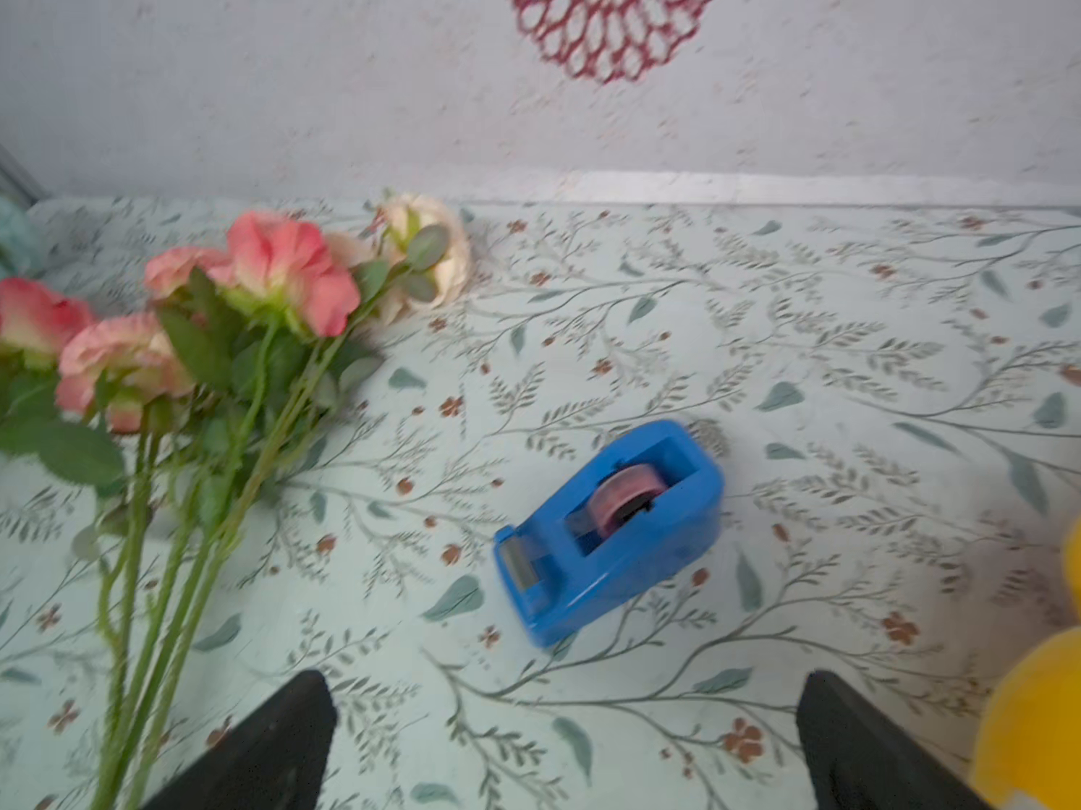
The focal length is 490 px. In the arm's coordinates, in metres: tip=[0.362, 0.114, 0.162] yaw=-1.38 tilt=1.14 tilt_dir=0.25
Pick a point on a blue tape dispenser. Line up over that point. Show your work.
Blue tape dispenser: at (624, 526)
Going straight down, the gripper lands at: (614, 779)
Error right in the picture ~ 0.013 m
Error up in the picture ~ 0.089 m
Picture right, in the arm's axes = (cos(yaw), sin(yaw)) = (cos(-1.38), sin(-1.38)) = (0.190, -0.982)
Picture up, in the arm's axes = (-sin(yaw), cos(yaw)) = (0.982, 0.190)
Move = error right * picture right + error up * picture up = 0.013 * (0.190, -0.982) + 0.089 * (0.982, 0.190) = (0.090, 0.004) m
Goal = tip + move = (0.362, 0.114) + (0.090, 0.004) = (0.452, 0.118) m
Length of the move = sqrt(0.090**2 + 0.004**2) = 0.090 m
Lined up before the move (within 0.02 m)? 0.090 >= 0.02, so no
